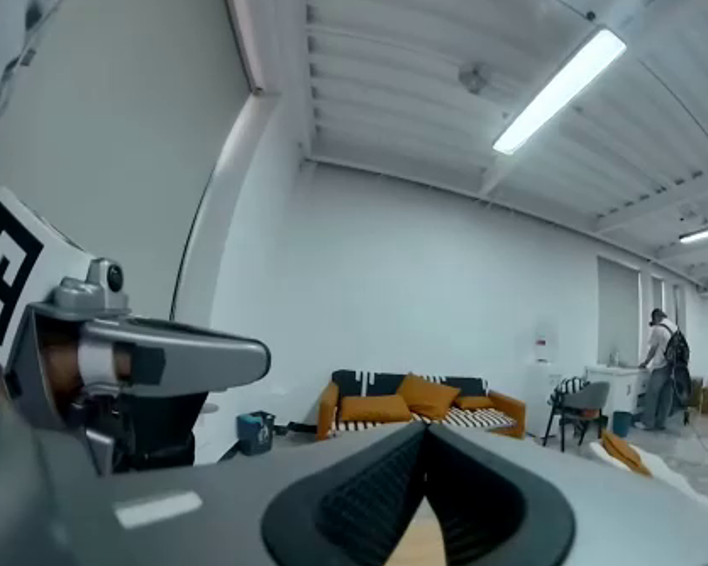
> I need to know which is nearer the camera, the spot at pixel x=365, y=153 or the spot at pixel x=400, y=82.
spot at pixel x=400, y=82
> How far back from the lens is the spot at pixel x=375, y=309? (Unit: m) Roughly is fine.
2.5
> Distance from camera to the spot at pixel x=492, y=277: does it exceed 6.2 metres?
no
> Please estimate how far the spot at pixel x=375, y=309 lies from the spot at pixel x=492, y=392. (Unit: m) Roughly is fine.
1.5
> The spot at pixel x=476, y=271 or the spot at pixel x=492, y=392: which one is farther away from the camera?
spot at pixel x=476, y=271
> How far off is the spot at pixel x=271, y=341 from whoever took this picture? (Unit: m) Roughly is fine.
2.4
